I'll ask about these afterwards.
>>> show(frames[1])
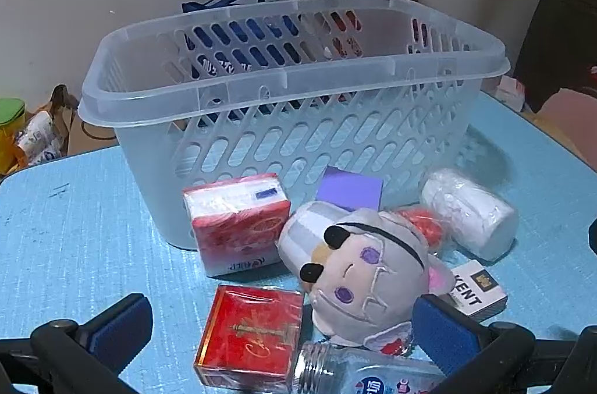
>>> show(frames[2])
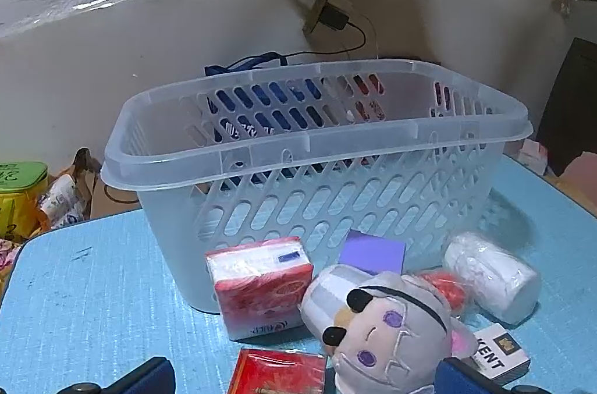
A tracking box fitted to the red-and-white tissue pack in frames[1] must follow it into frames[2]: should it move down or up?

down

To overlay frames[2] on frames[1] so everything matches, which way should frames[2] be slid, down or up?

up

